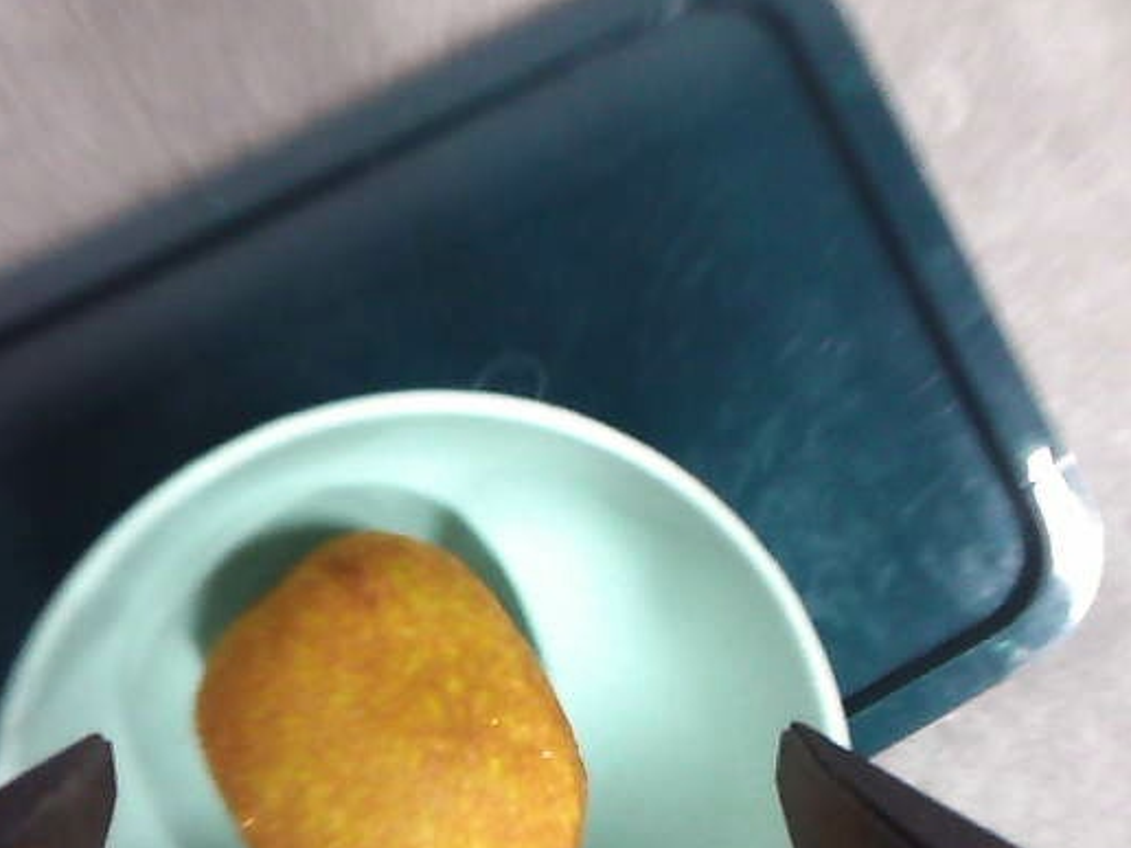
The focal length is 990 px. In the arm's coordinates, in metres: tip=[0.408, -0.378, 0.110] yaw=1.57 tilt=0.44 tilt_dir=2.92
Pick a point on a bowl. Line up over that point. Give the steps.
Bowl: at (669, 632)
Going straight down, the gripper lands at: (436, 722)
Gap right in the image ≈ 0.044 m
Gap up in the image ≈ 0.012 m
Image right, in the arm's axes = (cos(yaw), sin(yaw)) = (cos(1.57), sin(1.57)) = (0.001, 1.000)
Image up, in the arm's axes = (-sin(yaw), cos(yaw)) = (-1.000, 0.001)
Move = gap right × image right + gap up × image up = 0.044 × (0.001, 1.000) + 0.012 × (-1.000, 0.001) = (-0.012, 0.044) m
New position = tip + move = (0.408, -0.378) + (-0.012, 0.044) = (0.396, -0.334) m
Length of the move = √((-0.012)² + 0.044²) = 0.046 m
Lined up to begin with (within 0.02 m)? 0.046 ≥ 0.02, so no
